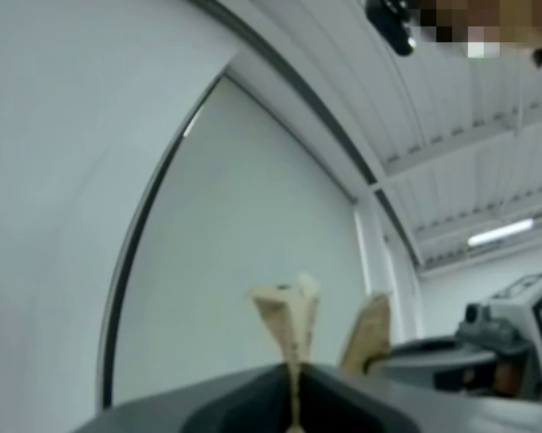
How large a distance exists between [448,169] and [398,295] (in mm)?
1543

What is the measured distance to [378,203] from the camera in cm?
200.7

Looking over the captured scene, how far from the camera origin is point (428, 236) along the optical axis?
2.561m

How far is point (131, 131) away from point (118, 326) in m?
0.375

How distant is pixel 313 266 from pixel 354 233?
0.847 metres

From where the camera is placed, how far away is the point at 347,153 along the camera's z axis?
1.609 m

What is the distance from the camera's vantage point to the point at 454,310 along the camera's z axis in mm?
2542

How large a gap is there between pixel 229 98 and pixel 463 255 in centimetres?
457.1

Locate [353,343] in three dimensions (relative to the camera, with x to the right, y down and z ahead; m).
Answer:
(0.064, 0.096, 0.124)

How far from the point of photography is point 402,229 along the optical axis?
264.2 centimetres

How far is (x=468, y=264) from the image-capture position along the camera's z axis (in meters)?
2.817

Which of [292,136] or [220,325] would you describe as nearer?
[220,325]

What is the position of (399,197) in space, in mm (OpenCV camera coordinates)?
(1555, -297, 2199)

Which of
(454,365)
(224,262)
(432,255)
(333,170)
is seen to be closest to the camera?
(454,365)

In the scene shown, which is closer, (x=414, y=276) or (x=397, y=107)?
(x=397, y=107)

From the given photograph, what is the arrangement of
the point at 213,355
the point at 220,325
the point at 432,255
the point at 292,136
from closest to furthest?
the point at 213,355 < the point at 220,325 < the point at 292,136 < the point at 432,255

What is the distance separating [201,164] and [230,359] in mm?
605

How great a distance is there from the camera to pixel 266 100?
3.975 feet

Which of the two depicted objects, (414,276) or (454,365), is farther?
(414,276)

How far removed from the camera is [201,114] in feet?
2.575

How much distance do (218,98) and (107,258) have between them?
920 mm

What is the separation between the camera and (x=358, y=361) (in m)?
0.120

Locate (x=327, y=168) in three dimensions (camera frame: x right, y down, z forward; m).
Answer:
(0.438, -0.395, 1.579)
